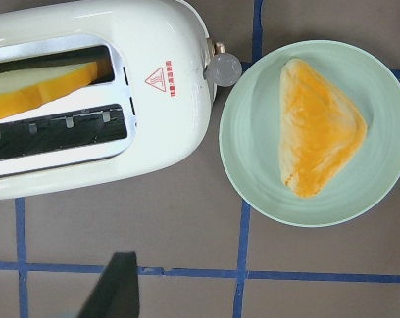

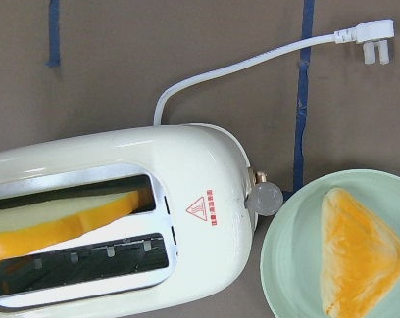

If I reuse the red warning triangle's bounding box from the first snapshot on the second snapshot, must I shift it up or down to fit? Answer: down
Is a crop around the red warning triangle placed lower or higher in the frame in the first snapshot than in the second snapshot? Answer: higher
